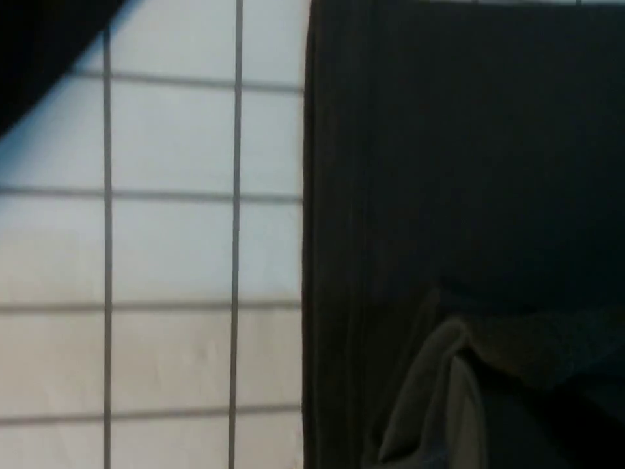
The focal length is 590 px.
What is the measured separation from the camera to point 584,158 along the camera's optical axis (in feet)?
0.832

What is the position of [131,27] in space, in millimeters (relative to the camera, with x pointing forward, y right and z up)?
(209, -65, 74)

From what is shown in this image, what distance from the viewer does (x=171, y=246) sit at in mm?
218

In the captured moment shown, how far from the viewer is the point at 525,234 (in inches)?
9.80

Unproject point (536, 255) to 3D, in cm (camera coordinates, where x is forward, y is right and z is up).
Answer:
(25.0, 9.3, -0.9)

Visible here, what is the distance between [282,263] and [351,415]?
0.068 metres

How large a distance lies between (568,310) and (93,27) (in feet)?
0.715

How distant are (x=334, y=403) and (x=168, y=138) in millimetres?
122

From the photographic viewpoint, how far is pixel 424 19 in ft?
0.781

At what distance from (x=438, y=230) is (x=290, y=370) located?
0.082 m

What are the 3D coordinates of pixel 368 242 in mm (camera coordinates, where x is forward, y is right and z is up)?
(235, 22, -3)

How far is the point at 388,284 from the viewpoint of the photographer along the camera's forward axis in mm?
237

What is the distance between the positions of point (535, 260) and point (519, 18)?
9.9cm

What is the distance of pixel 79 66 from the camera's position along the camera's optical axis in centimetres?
20.7

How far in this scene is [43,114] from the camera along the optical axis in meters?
0.205

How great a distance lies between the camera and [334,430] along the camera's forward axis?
0.237 metres

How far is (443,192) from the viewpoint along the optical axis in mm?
241

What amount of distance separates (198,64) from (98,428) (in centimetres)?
14.1
